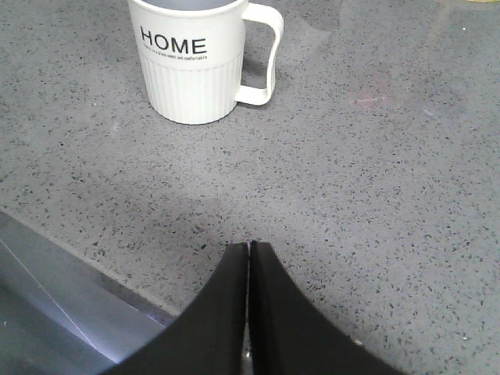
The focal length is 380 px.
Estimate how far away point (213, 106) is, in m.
0.303
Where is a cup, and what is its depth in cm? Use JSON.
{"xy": [190, 41], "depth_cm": 25.1}
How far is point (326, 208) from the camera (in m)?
0.268
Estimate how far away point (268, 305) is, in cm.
7.8
